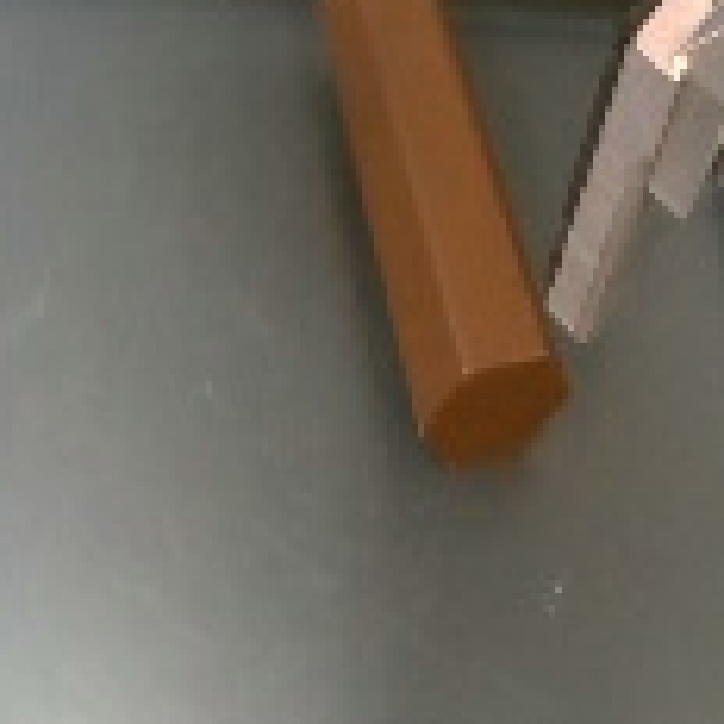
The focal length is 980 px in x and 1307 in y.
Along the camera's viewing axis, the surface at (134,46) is 10 inches out.
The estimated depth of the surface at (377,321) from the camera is 9 inches.
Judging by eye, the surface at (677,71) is 4 inches from the camera.
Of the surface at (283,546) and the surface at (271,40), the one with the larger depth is the surface at (271,40).
